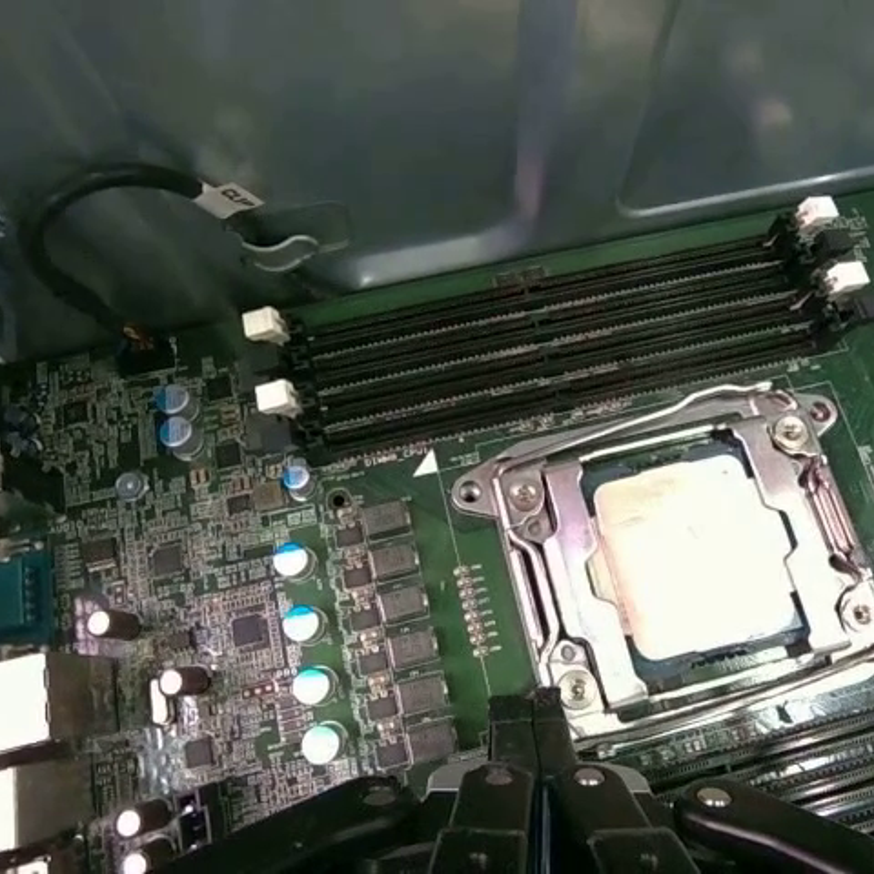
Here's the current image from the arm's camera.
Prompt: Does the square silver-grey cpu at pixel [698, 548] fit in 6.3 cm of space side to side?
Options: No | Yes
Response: Yes

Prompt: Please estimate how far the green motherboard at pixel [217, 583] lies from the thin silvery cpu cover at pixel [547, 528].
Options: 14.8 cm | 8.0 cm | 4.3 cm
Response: 8.0 cm

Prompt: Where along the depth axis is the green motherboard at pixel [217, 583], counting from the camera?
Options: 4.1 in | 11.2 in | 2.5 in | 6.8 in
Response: 6.8 in

